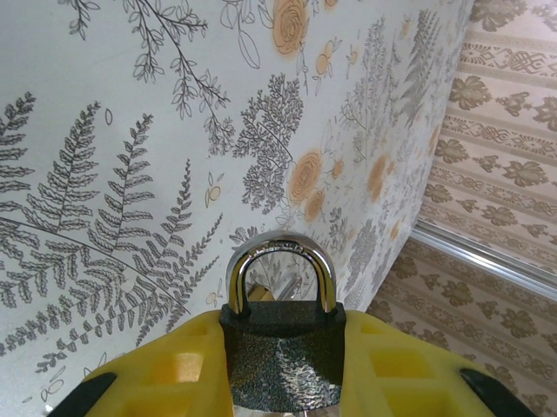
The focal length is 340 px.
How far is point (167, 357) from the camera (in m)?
0.071
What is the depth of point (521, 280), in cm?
79.7
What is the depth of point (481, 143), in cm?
63.1
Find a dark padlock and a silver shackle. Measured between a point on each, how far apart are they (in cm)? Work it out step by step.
Dark padlock: pixel (285, 345), depth ~ 8.0 cm
Silver shackle: pixel (277, 241), depth ~ 8.5 cm
Difference in the image plane ~ 2.4 cm
Depth difference = 8.5 - 8.0 = 0.5 cm
Total distance = sqrt(difference in the image plane**2 + depth difference**2) = sqrt(2.4**2 + 0.5**2) = 2.5 cm
